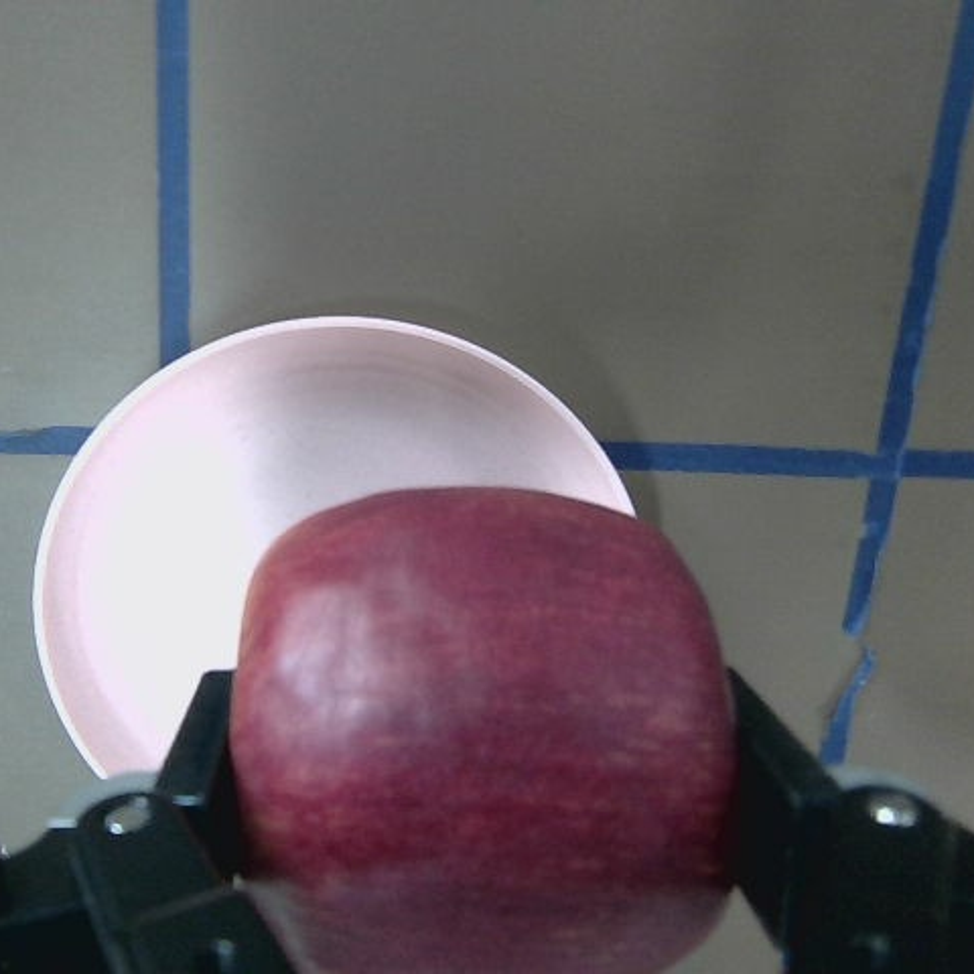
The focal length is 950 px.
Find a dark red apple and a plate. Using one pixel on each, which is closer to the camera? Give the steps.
Dark red apple: pixel (485, 729), depth ≈ 12.4 cm
Plate: pixel (283, 421), depth ≈ 30.6 cm
Compare the depths: 12.4 < 30.6
Answer: dark red apple
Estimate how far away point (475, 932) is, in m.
0.126
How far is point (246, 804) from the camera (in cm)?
12.5
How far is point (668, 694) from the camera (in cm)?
12.7
